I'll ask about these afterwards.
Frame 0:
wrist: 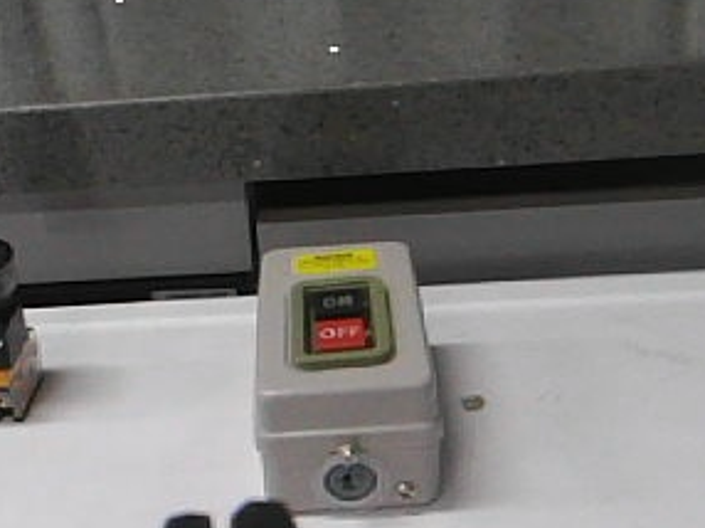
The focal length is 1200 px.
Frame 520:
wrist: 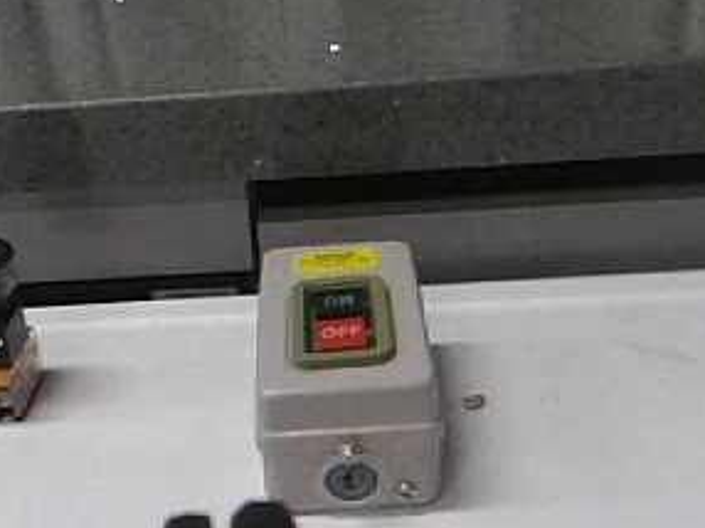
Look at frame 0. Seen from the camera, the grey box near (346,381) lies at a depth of 0.37 m.
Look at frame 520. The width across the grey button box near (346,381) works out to 0.06 m.
